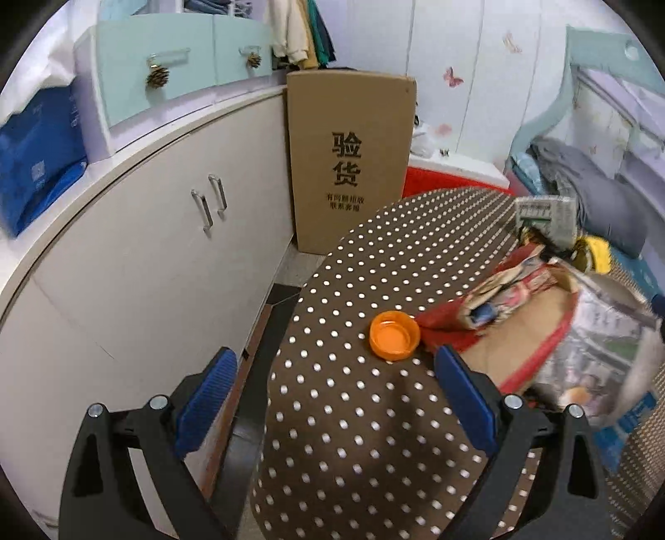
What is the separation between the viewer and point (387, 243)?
223 mm

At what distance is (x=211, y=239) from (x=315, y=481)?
56.7 cm

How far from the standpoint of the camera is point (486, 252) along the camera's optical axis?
8.73 inches

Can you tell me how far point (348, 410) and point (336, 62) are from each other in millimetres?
1610

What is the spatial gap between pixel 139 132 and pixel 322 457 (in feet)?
1.963

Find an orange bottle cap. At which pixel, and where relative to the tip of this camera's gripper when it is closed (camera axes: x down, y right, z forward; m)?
(394, 335), offset (0.002, 0.038, 0.024)

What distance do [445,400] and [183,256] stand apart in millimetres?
511

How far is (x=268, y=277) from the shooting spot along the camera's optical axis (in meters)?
0.978

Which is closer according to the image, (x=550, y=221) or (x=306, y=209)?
(x=550, y=221)

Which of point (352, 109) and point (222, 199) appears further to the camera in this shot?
point (352, 109)

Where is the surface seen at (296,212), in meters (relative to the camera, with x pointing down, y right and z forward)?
(-0.289, -0.170, 1.106)

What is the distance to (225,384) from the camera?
99 mm

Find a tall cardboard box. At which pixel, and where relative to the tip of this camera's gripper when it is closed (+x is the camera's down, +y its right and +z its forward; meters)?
(353, 158), offset (-0.473, 0.071, 0.739)

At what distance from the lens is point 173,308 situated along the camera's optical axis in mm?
443

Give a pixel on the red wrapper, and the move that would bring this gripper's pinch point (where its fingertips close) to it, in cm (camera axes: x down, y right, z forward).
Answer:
(490,307), offset (-1.9, 8.2, -1.5)

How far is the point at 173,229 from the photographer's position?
411 mm

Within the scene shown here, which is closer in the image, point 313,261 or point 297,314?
point 297,314

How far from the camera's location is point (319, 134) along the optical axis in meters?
0.817

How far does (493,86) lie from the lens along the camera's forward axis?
97.7 centimetres

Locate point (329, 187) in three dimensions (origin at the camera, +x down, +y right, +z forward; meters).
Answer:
(-0.358, -0.019, 0.976)
